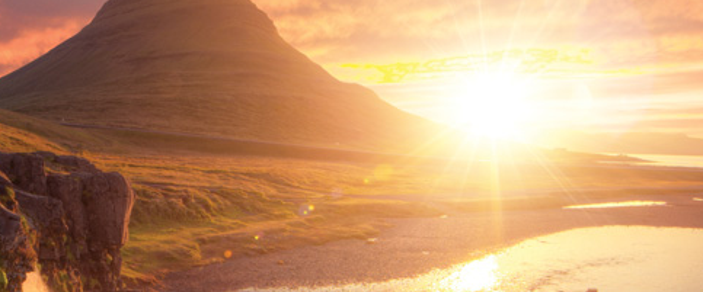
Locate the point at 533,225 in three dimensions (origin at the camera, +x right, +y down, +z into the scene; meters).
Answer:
(19.34, 9.34, 79.37)

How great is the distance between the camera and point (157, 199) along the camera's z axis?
58.8 meters

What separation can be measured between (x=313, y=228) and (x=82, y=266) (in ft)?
107

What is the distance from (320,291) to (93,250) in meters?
14.1

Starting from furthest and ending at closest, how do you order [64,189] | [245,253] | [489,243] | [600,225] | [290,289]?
1. [600,225]
2. [489,243]
3. [245,253]
4. [290,289]
5. [64,189]

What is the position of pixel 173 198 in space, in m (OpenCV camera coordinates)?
(-18.03, 5.33, 60.90)

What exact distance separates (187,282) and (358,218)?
1463 inches

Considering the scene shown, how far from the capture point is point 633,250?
2497 inches

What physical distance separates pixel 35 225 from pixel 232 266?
17.8m

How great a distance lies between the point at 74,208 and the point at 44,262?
4.25 m

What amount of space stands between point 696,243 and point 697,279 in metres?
23.0

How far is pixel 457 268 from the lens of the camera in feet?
162

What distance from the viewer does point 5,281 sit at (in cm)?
2225

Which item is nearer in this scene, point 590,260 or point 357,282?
point 357,282

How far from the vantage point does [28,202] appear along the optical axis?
2780 centimetres

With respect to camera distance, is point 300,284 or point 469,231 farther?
point 469,231

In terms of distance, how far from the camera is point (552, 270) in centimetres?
5046

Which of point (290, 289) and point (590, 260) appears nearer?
point (290, 289)

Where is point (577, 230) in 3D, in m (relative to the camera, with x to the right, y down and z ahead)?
(23.24, 9.49, 77.67)

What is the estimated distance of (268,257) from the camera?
47788 millimetres

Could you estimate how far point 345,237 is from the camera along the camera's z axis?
5987cm

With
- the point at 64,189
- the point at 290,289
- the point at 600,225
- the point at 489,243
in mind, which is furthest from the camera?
the point at 600,225

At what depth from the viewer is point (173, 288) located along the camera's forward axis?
36721mm
